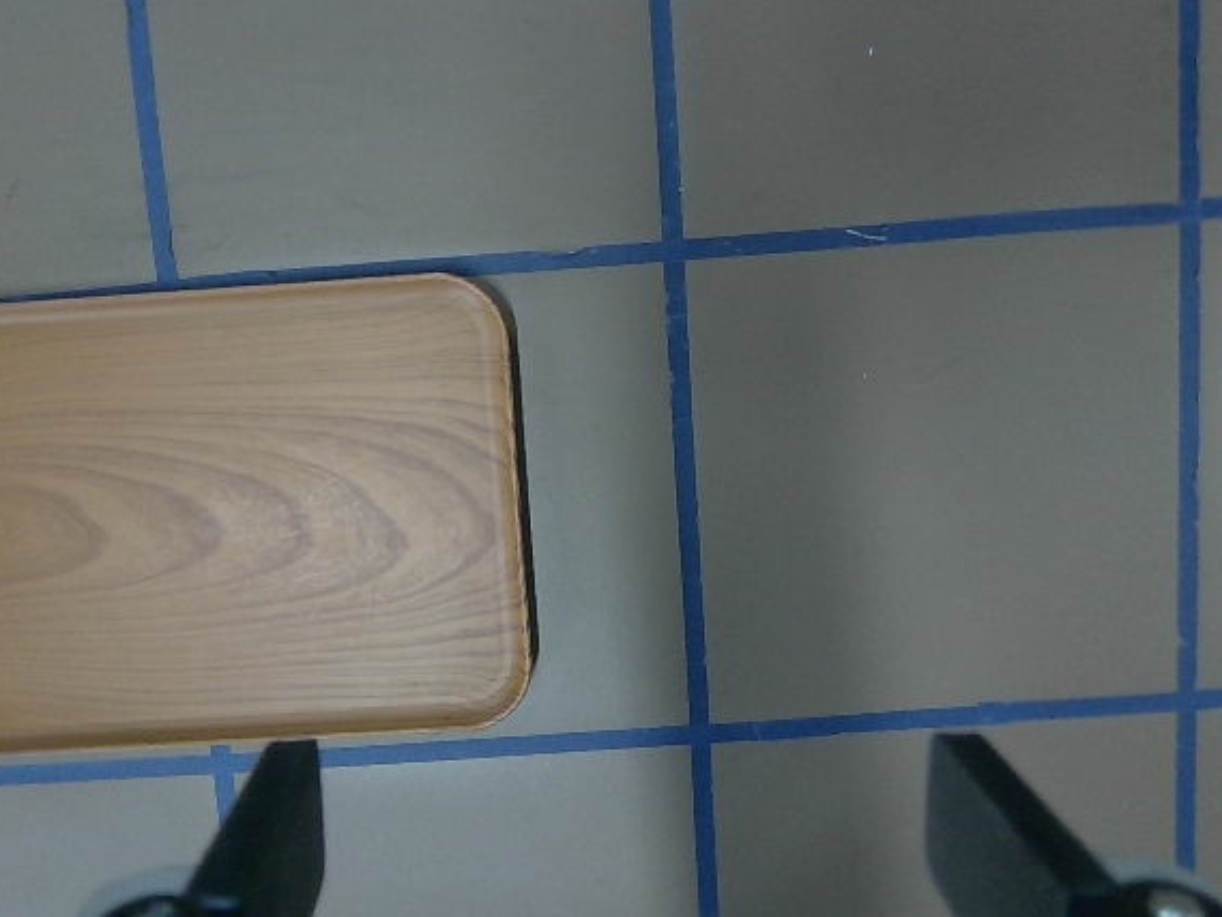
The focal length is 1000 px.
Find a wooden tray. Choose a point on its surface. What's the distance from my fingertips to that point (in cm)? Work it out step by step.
Where the fingertips would meet: at (618, 762), depth ≈ 16.0 cm
Wooden tray: at (198, 514), depth ≈ 49.3 cm
Forward = object depth − fingertip depth = 49.3 − 16.0 = 33.3 cm
Right of the fingertips ≈ -18.2 cm
Down from the fingertips ≈ -0.4 cm
Total distance = √(forward² + right² + down²) = √(33.3² + (-18.2)² + (-0.4)²) = 38.0 cm
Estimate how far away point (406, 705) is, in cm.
50.2
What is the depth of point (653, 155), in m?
0.47
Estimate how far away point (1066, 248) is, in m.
0.47
